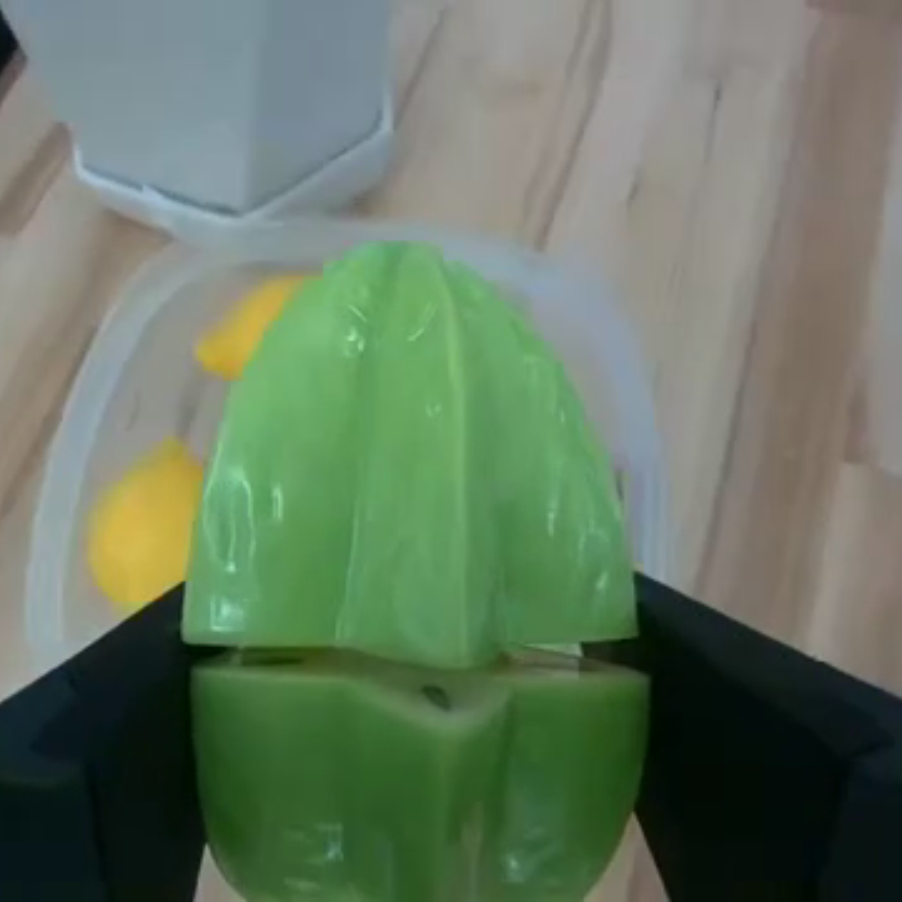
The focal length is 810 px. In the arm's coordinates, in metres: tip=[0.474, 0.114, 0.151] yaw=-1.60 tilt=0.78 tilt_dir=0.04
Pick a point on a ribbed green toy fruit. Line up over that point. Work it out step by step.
Ribbed green toy fruit: at (414, 542)
Spot straight below the gripper: (405, 601)
Offset right in the picture ≈ 0.000 m
Offset up in the picture ≈ -0.003 m
Picture right, in the arm's axes = (cos(yaw), sin(yaw)) = (cos(-1.60), sin(-1.60)) = (-0.029, -1.000)
Picture up, in the arm's axes = (-sin(yaw), cos(yaw)) = (1.000, -0.029)
Move = offset right · picture right + offset up · picture up = 0.000 · (-0.029, -1.000) + (-0.003) · (1.000, -0.029) = (-0.003, 0.000) m
New position = tip + move = (0.474, 0.114) + (-0.003, 0.000) = (0.471, 0.114) m
Distance to move = √((-0.003)² + 0.000²) = 0.003 m
Lined up already (within 0.02 m)? 0.003 < 0.02, so yes
